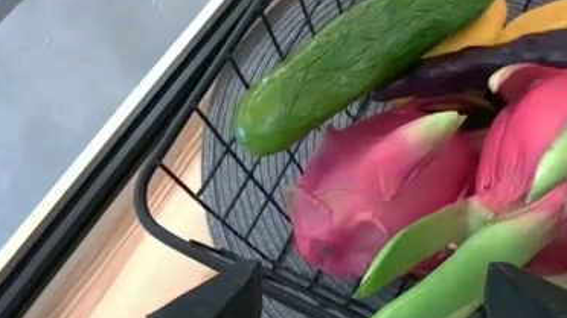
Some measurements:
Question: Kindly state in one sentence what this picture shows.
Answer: The picture shows a black wire basket of colourful produce, including pink dragon fruit and a long green item, viewed from a camera near a gripper.

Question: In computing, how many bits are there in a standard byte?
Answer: Eight bits

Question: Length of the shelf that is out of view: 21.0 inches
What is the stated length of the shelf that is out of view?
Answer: 21.0 inches

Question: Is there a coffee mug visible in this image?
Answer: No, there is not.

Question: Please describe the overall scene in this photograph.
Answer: A black wire basket holds bright pink dragon fruit with green tips, a long green cucumber-like item, a dark purple item and some yellow-orange pieces. A grey, ribbed round mat is visible beneath the wire grid, along with a light wooden surface. Dark gripper parts appear at the bottom edge, and a grey area lies at the upper left.

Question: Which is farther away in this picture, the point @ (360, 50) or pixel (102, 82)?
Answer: Pixel (102, 82) is further away.

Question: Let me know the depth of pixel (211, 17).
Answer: I'd estimate 15 inches.

